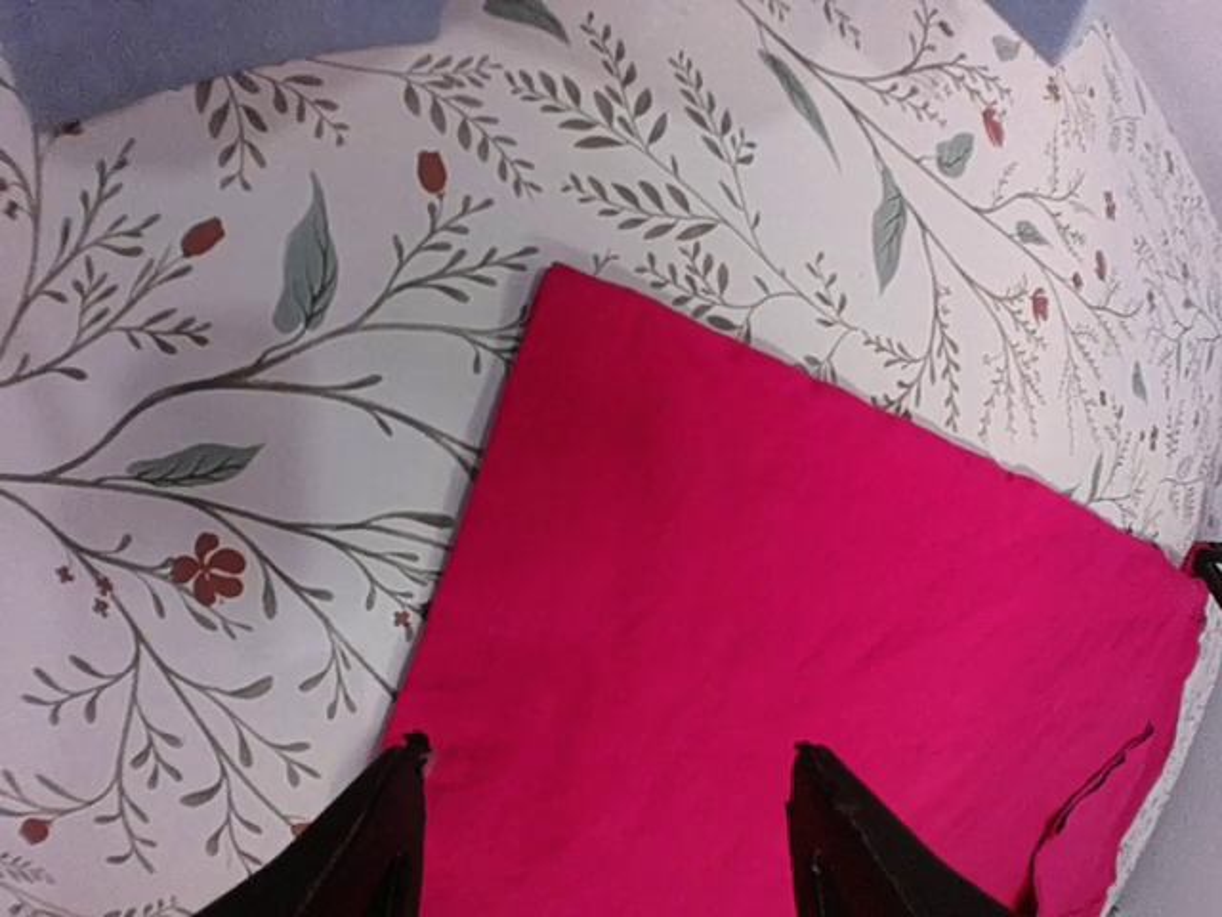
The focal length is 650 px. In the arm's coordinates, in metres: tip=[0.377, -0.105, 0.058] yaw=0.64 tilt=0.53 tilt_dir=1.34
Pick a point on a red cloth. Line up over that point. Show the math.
Red cloth: at (718, 562)
Going straight down, the gripper lands at: (508, 650)
Offset right in the picture: about 0.056 m
Offset up in the picture: about 0.015 m
Picture right, in the arm's axes = (cos(yaw), sin(yaw)) = (cos(0.64), sin(0.64)) = (0.802, 0.597)
Picture up, in the arm's axes = (-sin(yaw), cos(yaw)) = (-0.597, 0.802)
Move = offset right * picture right + offset up * picture up = 0.056 * (0.802, 0.597) + 0.015 * (-0.597, 0.802) = (0.036, 0.045) m
Goal = tip + move = (0.377, -0.105) + (0.036, 0.045) = (0.413, -0.060) m
Distance to move = sqrt(0.036^2 + 0.045^2) = 0.058 m
Lined up before the move (within 0.02 m)? 0.058 >= 0.02, so no
